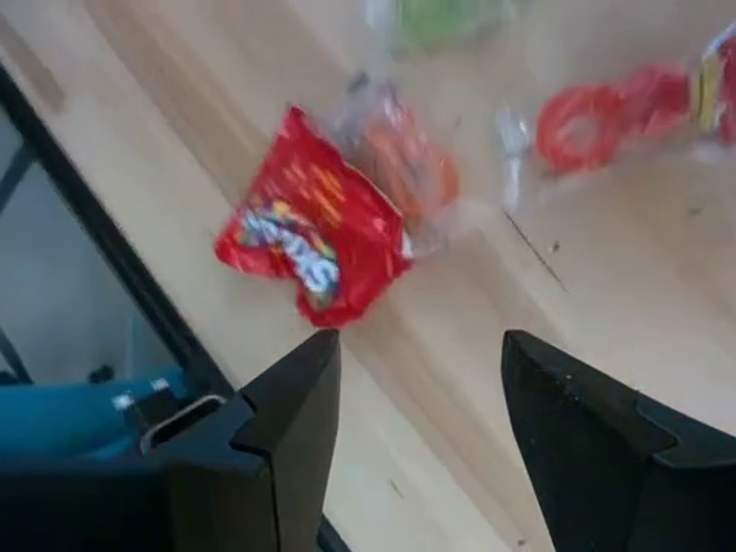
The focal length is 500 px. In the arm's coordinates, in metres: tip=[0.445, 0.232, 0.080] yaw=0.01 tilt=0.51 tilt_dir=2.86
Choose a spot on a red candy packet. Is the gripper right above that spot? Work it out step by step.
Red candy packet: pixel (313, 232)
Going straight down, the gripper lands at: (520, 284)
Error right in the image ≈ -0.072 m
Error up in the image ≈ 0.017 m
Image right, in the arm's axes = (cos(yaw), sin(yaw)) = (cos(0.01), sin(0.01)) = (1.000, 0.010)
Image up, in the arm's axes = (-sin(yaw), cos(yaw)) = (-0.010, 1.000)
Move = error right × image right + error up × image up = -0.072 × (1.000, 0.010) + 0.017 × (-0.010, 1.000) = (-0.072, 0.016) m
Target = tip + move = (0.445, 0.232) + (-0.072, 0.016) = (0.373, 0.248) m
Distance to move = √((-0.072)² + 0.016²) = 0.074 m
Lined up (within 0.02 m)? 0.074 ≥ 0.02, so no
